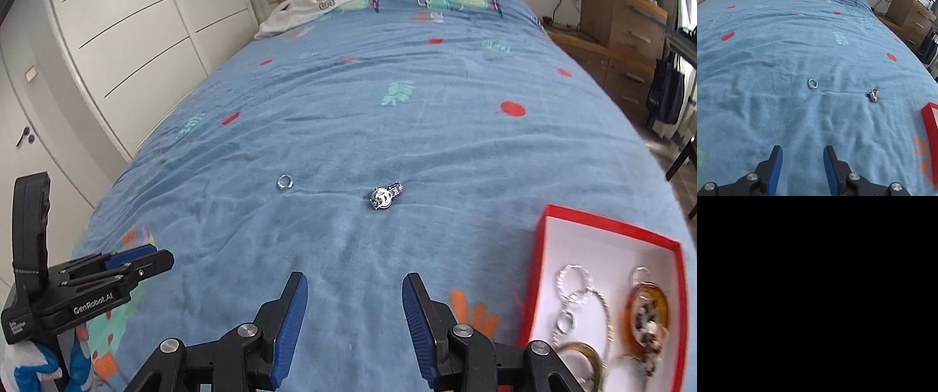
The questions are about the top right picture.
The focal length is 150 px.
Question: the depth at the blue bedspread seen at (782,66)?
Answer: 28.7 centimeters

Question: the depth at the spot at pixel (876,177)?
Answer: 18.9 centimeters

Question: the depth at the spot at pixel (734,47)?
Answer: 29.8 centimeters

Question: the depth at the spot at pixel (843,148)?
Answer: 20.9 centimeters

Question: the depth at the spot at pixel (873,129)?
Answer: 24.1 centimeters

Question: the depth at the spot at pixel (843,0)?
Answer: 99.9 centimeters

